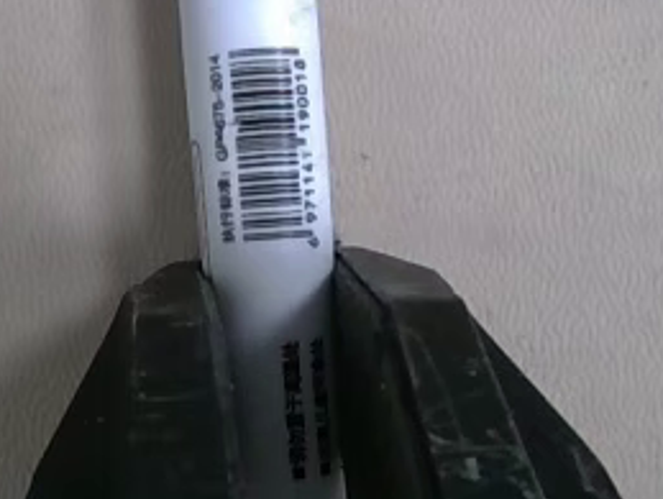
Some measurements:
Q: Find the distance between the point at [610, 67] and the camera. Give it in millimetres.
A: About 114 millimetres.
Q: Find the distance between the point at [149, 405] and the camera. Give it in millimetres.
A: About 72 millimetres.
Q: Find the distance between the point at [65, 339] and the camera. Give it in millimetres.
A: About 106 millimetres.
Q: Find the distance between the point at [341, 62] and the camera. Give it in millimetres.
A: About 109 millimetres.
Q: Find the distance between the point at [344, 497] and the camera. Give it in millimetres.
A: About 96 millimetres.
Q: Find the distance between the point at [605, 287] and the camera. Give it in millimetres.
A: About 114 millimetres.
